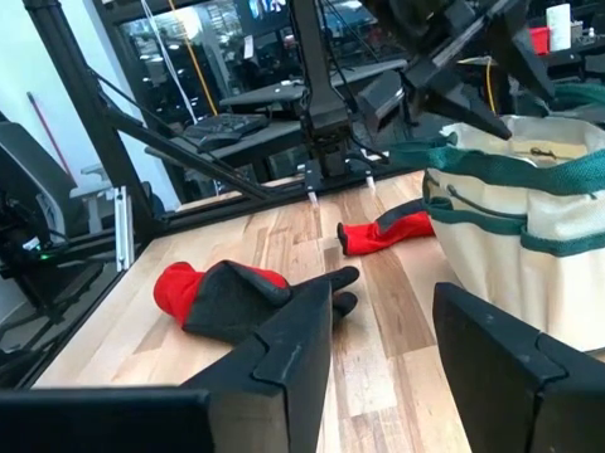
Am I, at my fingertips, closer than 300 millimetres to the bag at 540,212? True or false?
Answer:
true
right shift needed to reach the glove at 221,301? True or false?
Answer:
false
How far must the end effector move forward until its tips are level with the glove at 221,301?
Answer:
275 millimetres
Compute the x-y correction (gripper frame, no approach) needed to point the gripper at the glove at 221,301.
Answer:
144 millimetres left; 166 millimetres down
